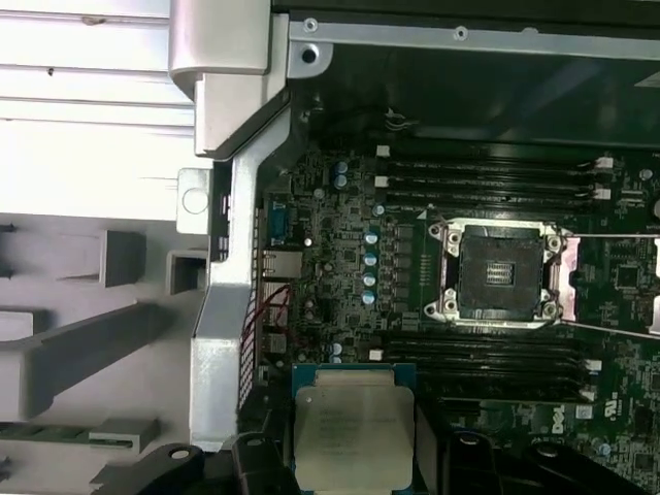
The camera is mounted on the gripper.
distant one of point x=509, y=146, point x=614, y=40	Point x=509, y=146
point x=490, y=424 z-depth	0.290 m
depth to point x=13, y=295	0.297 m
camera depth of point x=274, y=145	0.150 m
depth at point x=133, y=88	0.300 m
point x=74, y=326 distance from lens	0.215 m
